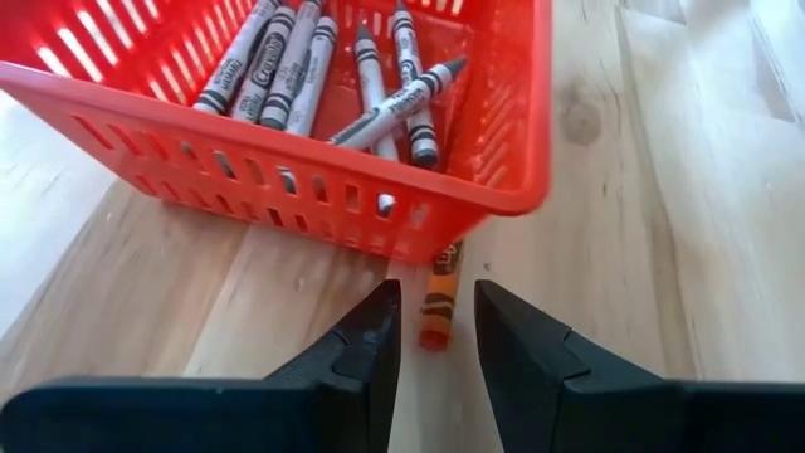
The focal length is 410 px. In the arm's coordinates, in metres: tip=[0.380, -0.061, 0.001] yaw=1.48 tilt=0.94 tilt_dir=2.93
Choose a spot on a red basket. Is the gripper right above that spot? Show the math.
Red basket: pixel (510, 139)
Where the gripper would land: (442, 301)
Error right in the image ~ 0.008 m
Error up in the image ~ 0.024 m
Image right, in the arm's axes = (cos(yaw), sin(yaw)) = (cos(1.48), sin(1.48)) = (0.091, 0.996)
Image up, in the arm's axes = (-sin(yaw), cos(yaw)) = (-0.996, 0.091)
Move = error right * image right + error up * image up = 0.008 * (0.091, 0.996) + 0.024 * (-0.996, 0.091) = (-0.023, 0.010) m
Target = tip + move = (0.380, -0.061) + (-0.023, 0.010) = (0.357, -0.051) m
Length of the move = sqrt((-0.023)**2 + 0.010**2) = 0.025 m
Lined up (within 0.02 m)? 0.025 >= 0.02, so no
